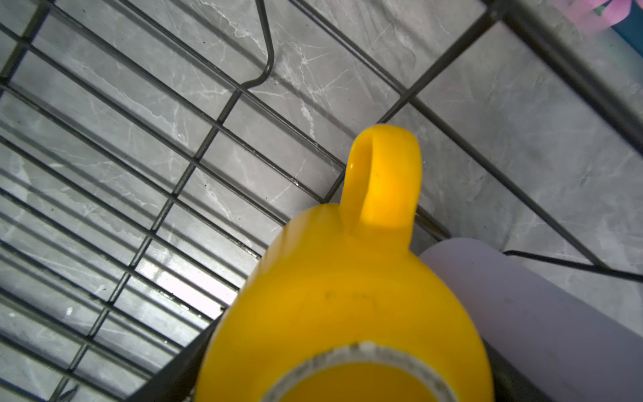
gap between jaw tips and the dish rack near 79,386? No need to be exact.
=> Approximately 21 centimetres.
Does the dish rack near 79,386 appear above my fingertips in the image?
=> No.
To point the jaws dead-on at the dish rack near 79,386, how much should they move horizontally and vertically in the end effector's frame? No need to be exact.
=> 18 centimetres to the left; 10 centimetres down.
